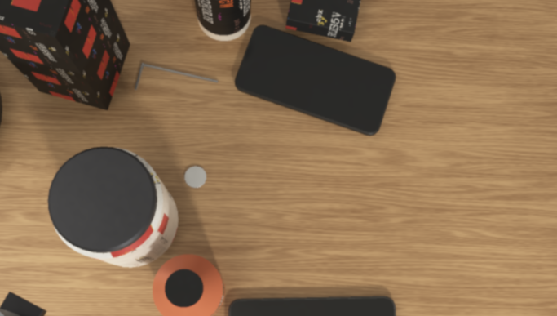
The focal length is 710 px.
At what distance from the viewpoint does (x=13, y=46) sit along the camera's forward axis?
1.898 ft

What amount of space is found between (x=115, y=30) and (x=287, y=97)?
18.0 cm

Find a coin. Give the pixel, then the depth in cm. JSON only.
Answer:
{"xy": [195, 176], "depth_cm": 70.6}

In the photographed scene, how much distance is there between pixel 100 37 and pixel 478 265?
0.42 metres

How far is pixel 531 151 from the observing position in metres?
0.73

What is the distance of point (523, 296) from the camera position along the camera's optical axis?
0.70m

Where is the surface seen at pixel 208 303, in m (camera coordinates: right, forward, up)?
(-0.058, 0.593, -0.120)

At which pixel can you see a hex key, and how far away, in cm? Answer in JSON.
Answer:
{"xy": [170, 71], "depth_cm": 72.6}

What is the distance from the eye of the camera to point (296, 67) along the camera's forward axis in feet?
2.38

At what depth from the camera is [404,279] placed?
69.7 centimetres

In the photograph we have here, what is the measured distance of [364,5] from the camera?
2.470 ft

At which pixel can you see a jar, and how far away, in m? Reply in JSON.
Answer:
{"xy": [112, 207], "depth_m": 0.545}

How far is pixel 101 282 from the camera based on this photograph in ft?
2.24

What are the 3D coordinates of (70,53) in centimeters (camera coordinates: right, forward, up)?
(-16.4, 56.3, 8.2)

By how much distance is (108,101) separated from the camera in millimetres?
709
